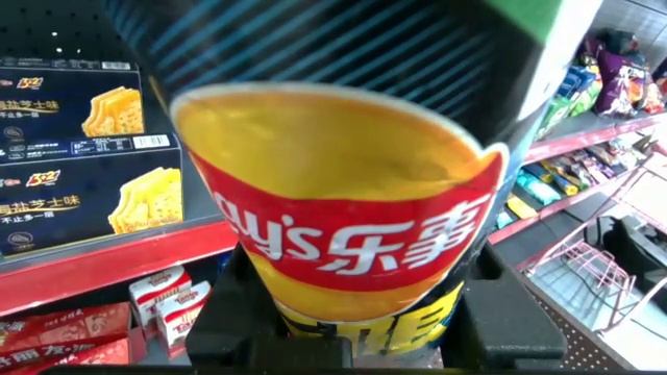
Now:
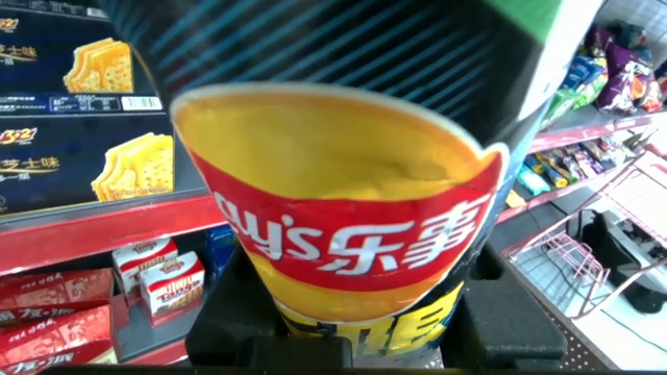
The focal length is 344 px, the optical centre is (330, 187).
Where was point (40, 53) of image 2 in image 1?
[61, 105]
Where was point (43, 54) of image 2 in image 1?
[64, 106]
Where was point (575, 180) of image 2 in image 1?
[586, 187]
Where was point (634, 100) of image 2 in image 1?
[632, 103]
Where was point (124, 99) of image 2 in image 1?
[136, 139]
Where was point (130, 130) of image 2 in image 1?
[142, 166]
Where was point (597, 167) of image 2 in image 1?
[608, 172]
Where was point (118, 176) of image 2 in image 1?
[132, 209]
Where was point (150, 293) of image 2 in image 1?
[166, 324]
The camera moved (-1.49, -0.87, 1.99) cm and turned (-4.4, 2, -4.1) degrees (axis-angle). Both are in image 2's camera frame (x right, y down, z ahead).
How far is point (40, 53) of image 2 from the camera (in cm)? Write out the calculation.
Match in image 1: (61, 105)
Lens distortion: small
Corrected for the turn = (61, 105) rotated by (4.4, -2, 4.1) degrees = (42, 53)
Disparity in x = 42 − 40 = 2 px, too small to triangulate
Depth ≈ 37.5 cm
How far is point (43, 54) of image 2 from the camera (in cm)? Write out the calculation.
Match in image 1: (64, 106)
Lens distortion: small
Corrected for the turn = (64, 106) rotated by (4.4, -2, 4.1) degrees = (45, 54)
Disparity in x = 45 − 43 = 2 px, too small to triangulate
Depth ≈ 37.7 cm
